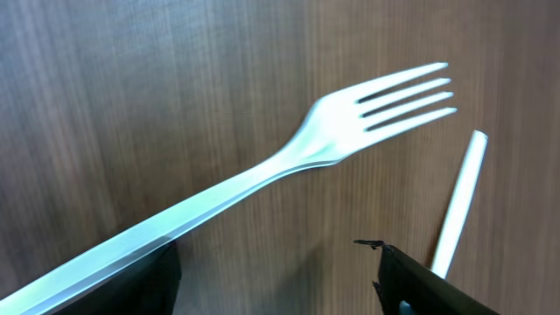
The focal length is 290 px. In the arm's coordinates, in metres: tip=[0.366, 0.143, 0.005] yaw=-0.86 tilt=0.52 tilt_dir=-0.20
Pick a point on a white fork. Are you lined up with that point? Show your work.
White fork: at (333, 135)
Spot straight below the gripper: (259, 238)
Error right in the picture ≈ 0.032 m
Error up in the picture ≈ 0.040 m
Picture right, in the arm's axes = (cos(yaw), sin(yaw)) = (cos(-0.86), sin(-0.86)) = (0.652, -0.758)
Picture up, in the arm's axes = (-sin(yaw), cos(yaw)) = (0.758, 0.652)
Move = error right × picture right + error up × picture up = 0.032 × (0.652, -0.758) + 0.040 × (0.758, 0.652) = (0.051, 0.002) m
Goal = tip + move = (0.366, 0.143) + (0.051, 0.002) = (0.417, 0.145) m
Length of the move = √(0.051² + 0.002²) = 0.051 m
Lined up (within 0.02 m)? 0.051 ≥ 0.02, so no
